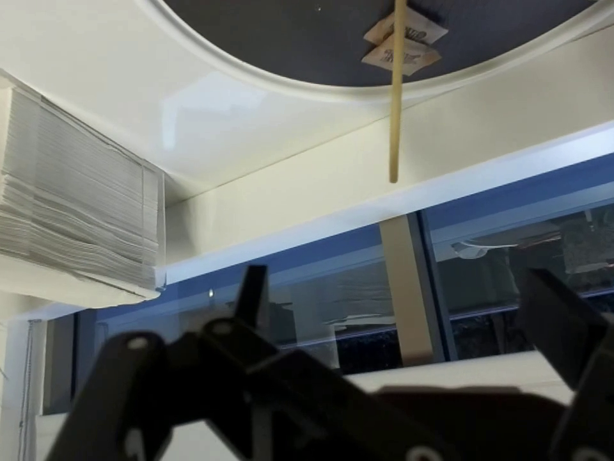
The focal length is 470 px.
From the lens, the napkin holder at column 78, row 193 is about 52.5 cm away.
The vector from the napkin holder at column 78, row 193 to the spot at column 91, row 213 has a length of 2.7 cm.
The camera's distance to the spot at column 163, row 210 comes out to 67.0 cm.
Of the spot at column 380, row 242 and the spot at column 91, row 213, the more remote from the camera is the spot at column 380, row 242.
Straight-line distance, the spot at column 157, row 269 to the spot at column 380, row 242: 34.5 cm.
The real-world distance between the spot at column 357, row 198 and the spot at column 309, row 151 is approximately 10.6 cm.
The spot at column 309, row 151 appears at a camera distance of 66.5 cm.
